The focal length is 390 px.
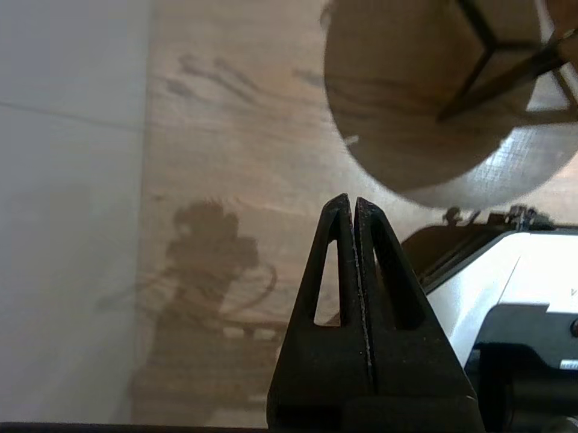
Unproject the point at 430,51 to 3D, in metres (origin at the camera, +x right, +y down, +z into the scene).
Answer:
(0.261, -0.307, 0.709)

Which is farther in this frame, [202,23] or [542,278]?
[202,23]

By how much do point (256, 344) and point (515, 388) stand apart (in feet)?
1.58

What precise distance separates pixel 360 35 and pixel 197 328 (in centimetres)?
65.9

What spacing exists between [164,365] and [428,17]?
86.6 centimetres

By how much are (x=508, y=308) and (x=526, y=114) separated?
1.361 feet

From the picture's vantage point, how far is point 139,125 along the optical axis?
0.76 metres

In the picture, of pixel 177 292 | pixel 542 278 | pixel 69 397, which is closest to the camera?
pixel 542 278

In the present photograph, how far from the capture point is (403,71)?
717 millimetres

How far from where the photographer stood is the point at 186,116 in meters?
0.77

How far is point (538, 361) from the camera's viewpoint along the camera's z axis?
1.642 ft

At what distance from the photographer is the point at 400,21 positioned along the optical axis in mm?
708

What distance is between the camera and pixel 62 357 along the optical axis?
604mm

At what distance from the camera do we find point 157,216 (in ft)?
2.62

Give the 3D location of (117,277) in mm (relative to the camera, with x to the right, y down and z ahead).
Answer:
(-314, 112, 745)

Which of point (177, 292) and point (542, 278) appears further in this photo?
point (177, 292)

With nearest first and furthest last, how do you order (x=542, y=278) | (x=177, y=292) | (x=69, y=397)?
1. (x=542, y=278)
2. (x=69, y=397)
3. (x=177, y=292)

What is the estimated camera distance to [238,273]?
2.620 ft

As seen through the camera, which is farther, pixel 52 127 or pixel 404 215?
pixel 404 215

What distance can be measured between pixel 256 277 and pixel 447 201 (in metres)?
0.41

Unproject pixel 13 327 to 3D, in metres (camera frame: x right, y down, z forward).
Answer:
(-0.334, 0.136, 0.501)

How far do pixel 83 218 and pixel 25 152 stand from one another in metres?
0.15

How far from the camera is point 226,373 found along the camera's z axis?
32.68 inches
